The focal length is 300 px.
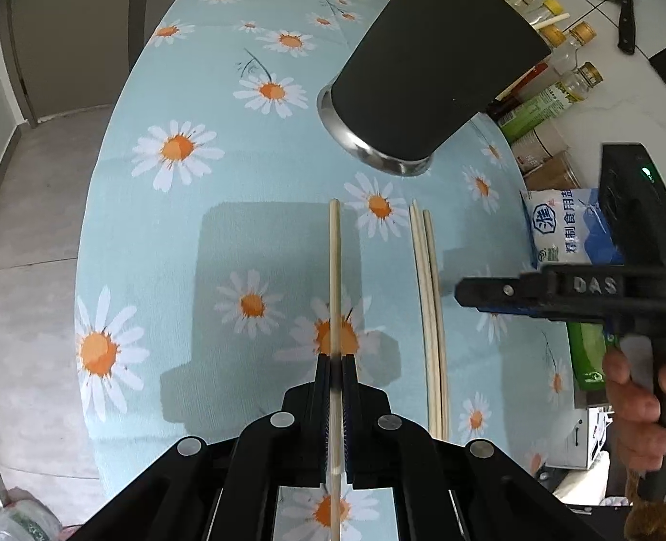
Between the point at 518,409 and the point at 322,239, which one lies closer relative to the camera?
the point at 322,239

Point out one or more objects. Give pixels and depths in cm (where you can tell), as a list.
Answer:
- black holder [432,64]: 14.4 cm
- salt bag [563,227]: 28.8 cm
- single chopstick [335,276]
- daisy tablecloth [168,256]: 14.6 cm

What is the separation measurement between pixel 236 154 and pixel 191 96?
72 millimetres

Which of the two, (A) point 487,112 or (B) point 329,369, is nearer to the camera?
(B) point 329,369

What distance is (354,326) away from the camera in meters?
0.177

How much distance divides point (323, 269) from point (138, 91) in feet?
0.675

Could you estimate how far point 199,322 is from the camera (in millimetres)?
142

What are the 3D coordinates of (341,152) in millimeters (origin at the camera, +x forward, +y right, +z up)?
(219, 6, 92)

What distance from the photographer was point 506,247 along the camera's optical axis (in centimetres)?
27.6

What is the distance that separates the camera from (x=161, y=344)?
0.428ft

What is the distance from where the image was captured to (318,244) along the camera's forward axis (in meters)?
0.185

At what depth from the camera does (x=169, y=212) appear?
0.153 m

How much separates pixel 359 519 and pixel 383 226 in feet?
0.659

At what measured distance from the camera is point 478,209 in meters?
0.271

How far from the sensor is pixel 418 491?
0.164ft

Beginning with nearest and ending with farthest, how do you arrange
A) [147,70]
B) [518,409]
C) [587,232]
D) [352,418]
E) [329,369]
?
[352,418]
[329,369]
[147,70]
[518,409]
[587,232]

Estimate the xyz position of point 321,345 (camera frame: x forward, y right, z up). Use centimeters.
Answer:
(16.5, -0.6, -4.2)

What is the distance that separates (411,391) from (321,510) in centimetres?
9.6
